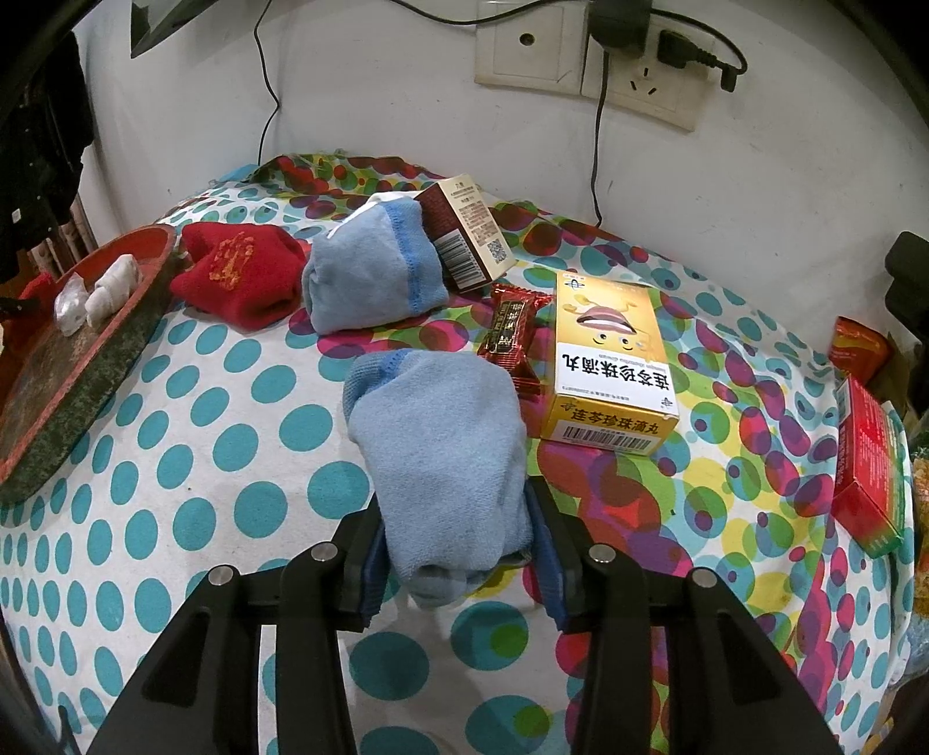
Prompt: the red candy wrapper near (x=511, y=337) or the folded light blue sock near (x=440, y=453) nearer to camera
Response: folded light blue sock

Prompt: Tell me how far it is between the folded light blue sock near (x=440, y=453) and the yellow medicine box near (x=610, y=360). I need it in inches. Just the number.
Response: 3.0

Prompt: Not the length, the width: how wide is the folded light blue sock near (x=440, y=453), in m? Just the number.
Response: 0.046

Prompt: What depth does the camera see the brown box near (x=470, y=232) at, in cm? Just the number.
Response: 16.7

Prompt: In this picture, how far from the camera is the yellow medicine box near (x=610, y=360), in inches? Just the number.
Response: 5.1

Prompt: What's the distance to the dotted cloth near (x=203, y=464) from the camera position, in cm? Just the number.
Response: 12.6

